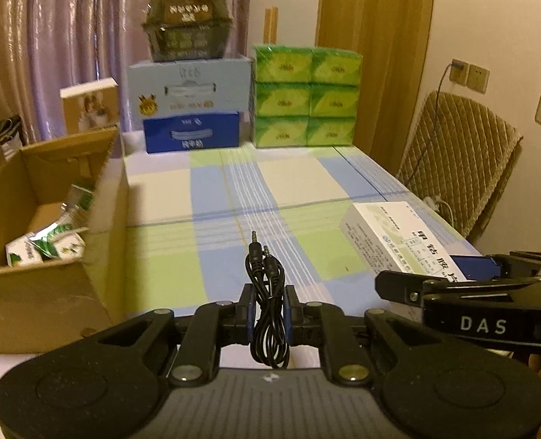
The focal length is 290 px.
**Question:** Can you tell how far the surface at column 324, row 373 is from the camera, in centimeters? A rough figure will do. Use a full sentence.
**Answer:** From the viewpoint of this photo, the surface at column 324, row 373 is 6 centimeters away.

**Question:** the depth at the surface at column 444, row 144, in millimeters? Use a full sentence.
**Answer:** Seen from the camera, the surface at column 444, row 144 lies at a depth of 861 millimeters.

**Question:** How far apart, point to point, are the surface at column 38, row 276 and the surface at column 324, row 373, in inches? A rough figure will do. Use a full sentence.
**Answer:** The segment joining the surface at column 38, row 276 and the surface at column 324, row 373 has a length of 9 inches.

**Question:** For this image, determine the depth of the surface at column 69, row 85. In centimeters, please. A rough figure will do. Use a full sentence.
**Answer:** The camera is separated from the surface at column 69, row 85 by 118 centimeters.

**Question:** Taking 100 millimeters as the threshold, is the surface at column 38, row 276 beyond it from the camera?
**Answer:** Yes

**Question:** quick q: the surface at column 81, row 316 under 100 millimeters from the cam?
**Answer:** No

